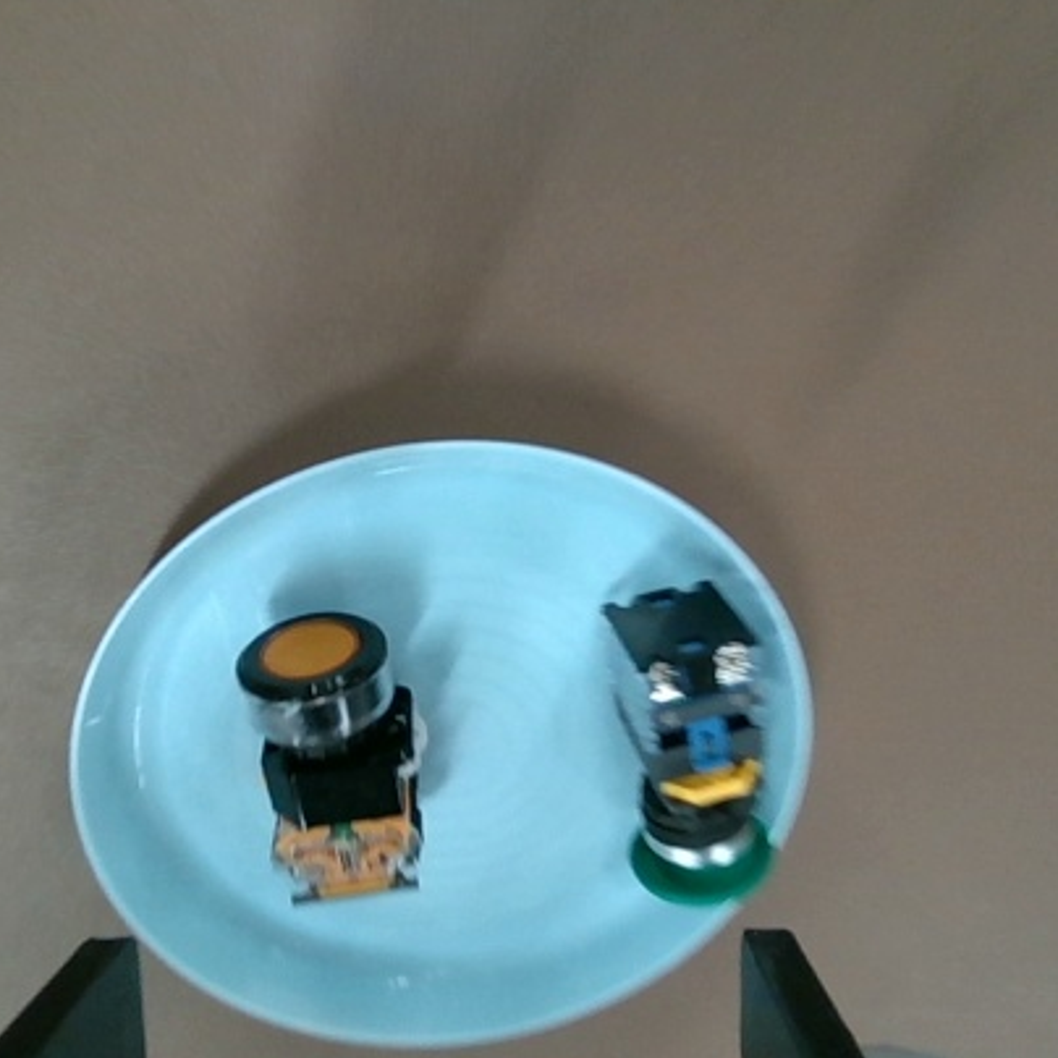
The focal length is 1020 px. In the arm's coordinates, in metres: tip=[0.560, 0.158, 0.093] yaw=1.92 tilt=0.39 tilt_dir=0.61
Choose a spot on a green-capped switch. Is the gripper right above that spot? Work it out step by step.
Green-capped switch: at (695, 737)
Spot straight below the gripper: (424, 628)
Offset right in the picture ≈ 0.061 m
Offset up in the picture ≈ -0.013 m
Picture right, in the arm's axes = (cos(yaw), sin(yaw)) = (cos(1.92), sin(1.92)) = (-0.342, 0.940)
Picture up, in the arm's axes = (-sin(yaw), cos(yaw)) = (-0.940, -0.342)
Move = offset right * picture right + offset up * picture up = 0.061 * (-0.342, 0.940) + (-0.013) * (-0.940, -0.342) = (-0.009, 0.062) m
New position = tip + move = (0.560, 0.158) + (-0.009, 0.062) = (0.551, 0.220) m
Length of the move = sqrt((-0.009)^2 + 0.062^2) = 0.063 m
Lined up (within 0.02 m)? 0.063 >= 0.02, so no
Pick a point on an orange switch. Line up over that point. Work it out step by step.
Orange switch: at (333, 755)
Spot straight below the gripper: (424, 628)
Offset right in the picture ≈ -0.023 m
Offset up in the picture ≈ -0.013 m
Picture right, in the arm's axes = (cos(yaw), sin(yaw)) = (cos(1.92), sin(1.92)) = (-0.342, 0.940)
Picture up, in the arm's axes = (-sin(yaw), cos(yaw)) = (-0.940, -0.342)
Move = offset right * picture right + offset up * picture up = -0.023 * (-0.342, 0.940) + (-0.013) * (-0.940, -0.342) = (0.020, -0.017) m
New position = tip + move = (0.560, 0.158) + (0.020, -0.017) = (0.580, 0.141) m
Length of the move = sqrt(0.020^2 + (-0.017)^2) = 0.026 m
Lined up already (within 0.02 m)? 0.026 >= 0.02, so no
